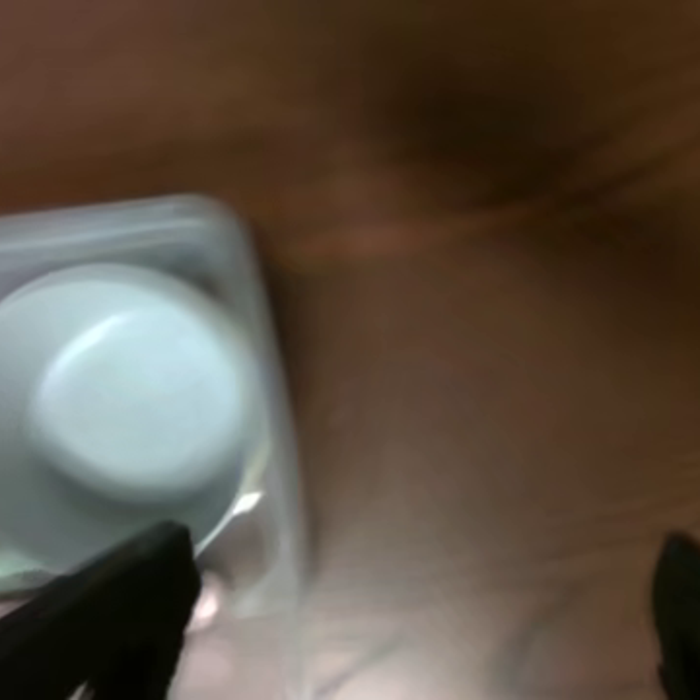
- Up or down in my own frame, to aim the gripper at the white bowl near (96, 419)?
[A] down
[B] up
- A
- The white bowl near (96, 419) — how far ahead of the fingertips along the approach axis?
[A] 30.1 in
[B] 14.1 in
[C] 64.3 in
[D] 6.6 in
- D
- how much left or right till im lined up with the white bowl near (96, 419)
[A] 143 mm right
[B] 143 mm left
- B
